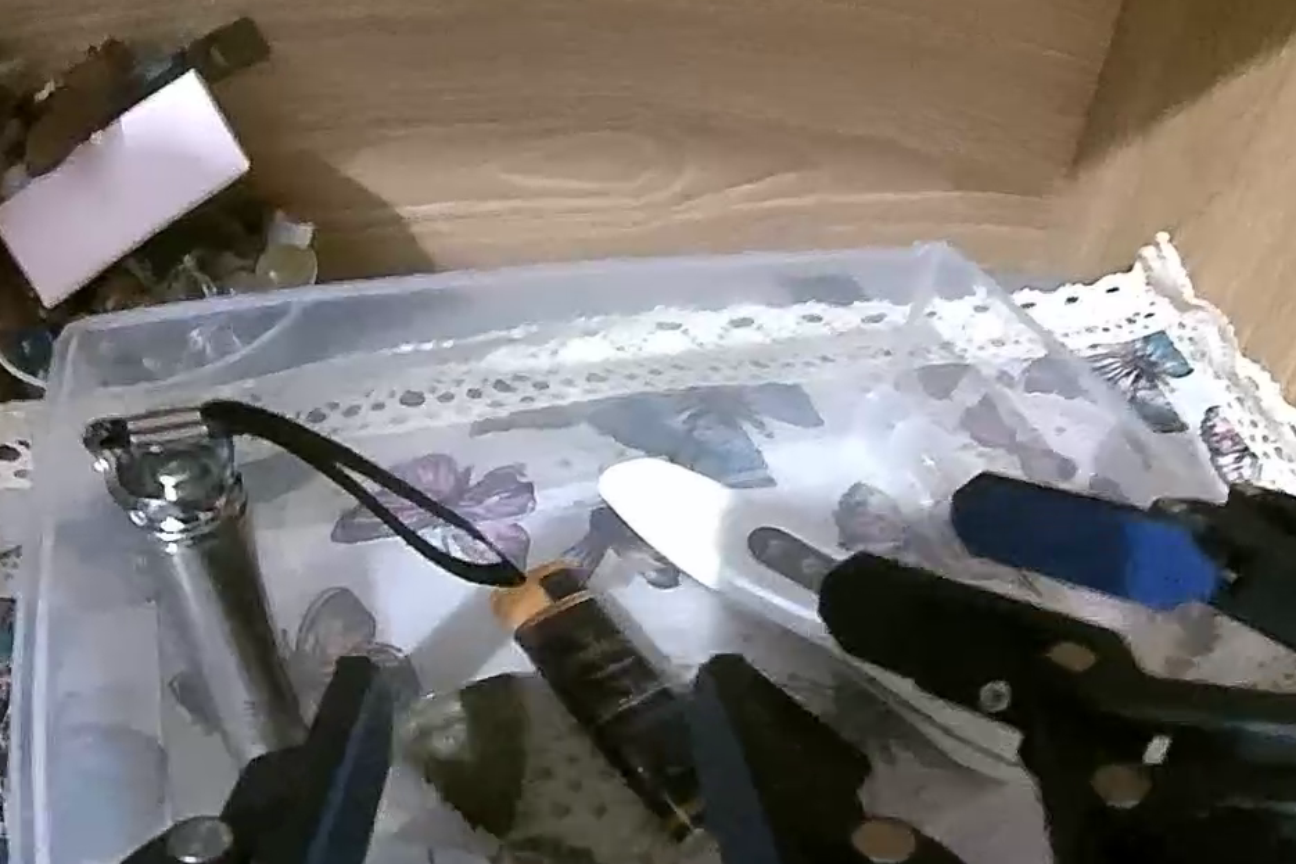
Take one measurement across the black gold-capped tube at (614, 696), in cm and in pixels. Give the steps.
True size ≈ 2.4 cm
Endpoints: (576, 725), (658, 663)
Apparent size = sqrt((658 - 576)^2 + (725 - 663)^2) = 103 px
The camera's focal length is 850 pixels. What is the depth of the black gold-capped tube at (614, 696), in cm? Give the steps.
Distance = focal length * true size / apparent size = 850 * 2.4 / 103 = 19.8 cm
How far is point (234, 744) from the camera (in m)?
0.135
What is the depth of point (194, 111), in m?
0.203
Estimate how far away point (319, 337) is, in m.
0.207
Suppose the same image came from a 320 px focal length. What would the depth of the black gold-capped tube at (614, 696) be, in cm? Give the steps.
Distance = focal length * true size / apparent size = 320 * 2.4 / 103 = 7.5 cm
